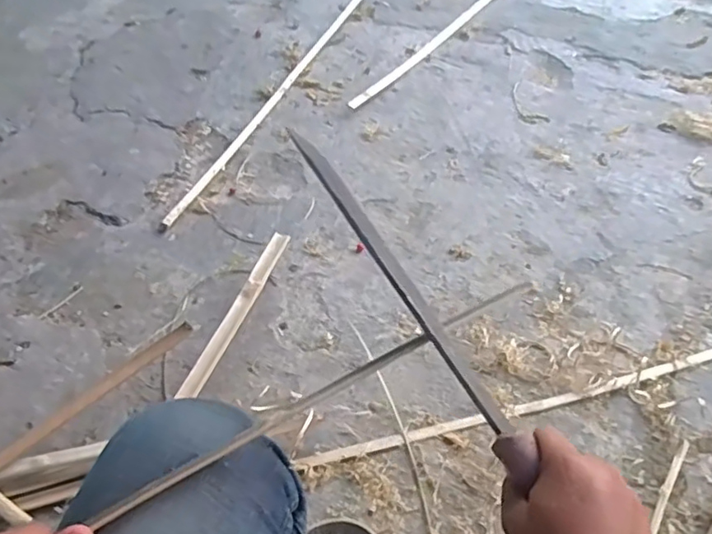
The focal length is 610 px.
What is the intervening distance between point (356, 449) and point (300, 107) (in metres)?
0.91

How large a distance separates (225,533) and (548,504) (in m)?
0.22

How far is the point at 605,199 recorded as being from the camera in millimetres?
1258

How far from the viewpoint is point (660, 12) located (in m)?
1.86

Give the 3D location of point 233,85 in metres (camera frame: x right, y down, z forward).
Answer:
(-0.314, -0.463, 1.563)

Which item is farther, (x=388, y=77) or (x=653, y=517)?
(x=388, y=77)

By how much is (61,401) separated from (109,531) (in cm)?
60.6

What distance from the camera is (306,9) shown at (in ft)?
6.12

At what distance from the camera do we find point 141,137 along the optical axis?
4.574 ft

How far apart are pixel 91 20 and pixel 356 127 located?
3.152ft

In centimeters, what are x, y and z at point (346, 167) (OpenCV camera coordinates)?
(-2.1, -21.7, 133.8)

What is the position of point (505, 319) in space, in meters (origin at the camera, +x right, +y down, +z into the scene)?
(0.255, 0.091, 1.042)

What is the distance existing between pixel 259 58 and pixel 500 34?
692 mm

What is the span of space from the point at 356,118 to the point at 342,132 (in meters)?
0.06

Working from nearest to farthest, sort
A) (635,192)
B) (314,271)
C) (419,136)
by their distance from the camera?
1. (314,271)
2. (635,192)
3. (419,136)

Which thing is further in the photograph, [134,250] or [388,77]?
[388,77]

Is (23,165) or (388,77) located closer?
(23,165)

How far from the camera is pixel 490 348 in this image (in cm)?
99.4

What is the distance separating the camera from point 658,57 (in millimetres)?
1692

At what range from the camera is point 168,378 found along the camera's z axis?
0.98 m

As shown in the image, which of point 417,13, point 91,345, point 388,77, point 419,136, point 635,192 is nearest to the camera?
point 91,345

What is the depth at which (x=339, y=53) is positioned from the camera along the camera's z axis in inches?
66.62

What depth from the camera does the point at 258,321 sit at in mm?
1035
